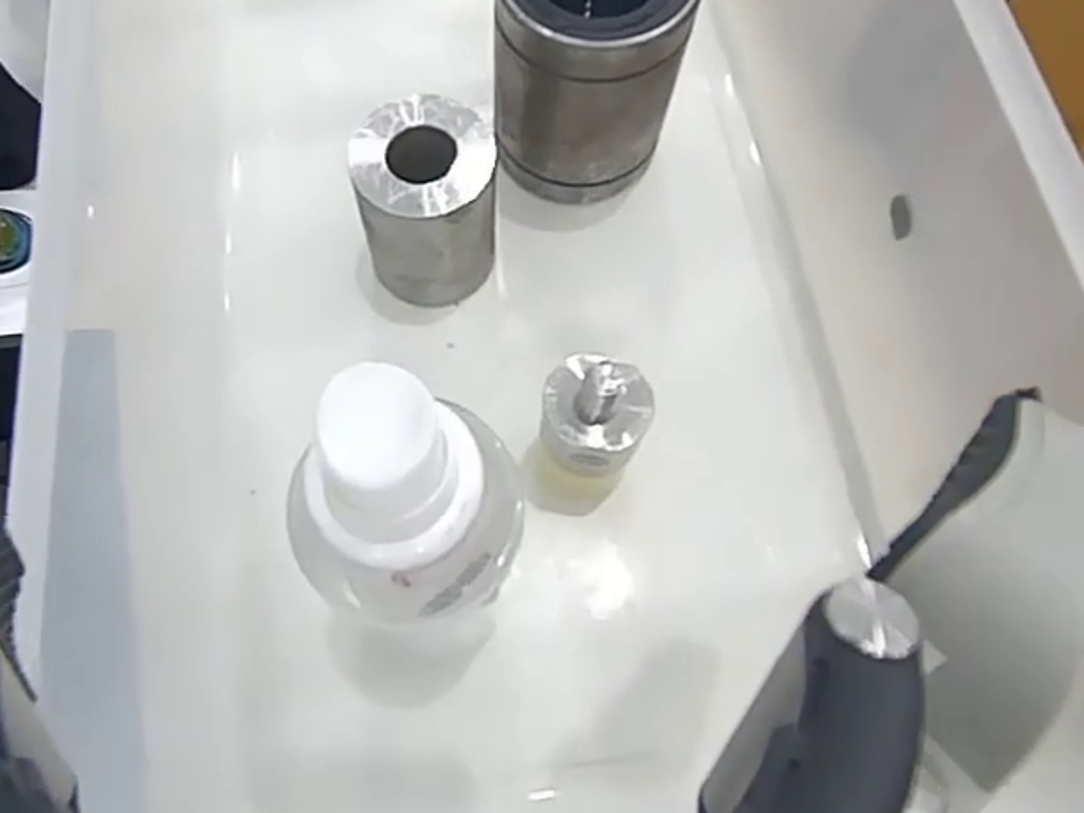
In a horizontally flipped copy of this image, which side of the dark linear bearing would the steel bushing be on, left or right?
right
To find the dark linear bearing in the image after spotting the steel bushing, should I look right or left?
right
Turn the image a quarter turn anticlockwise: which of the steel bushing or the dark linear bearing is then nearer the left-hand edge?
the dark linear bearing
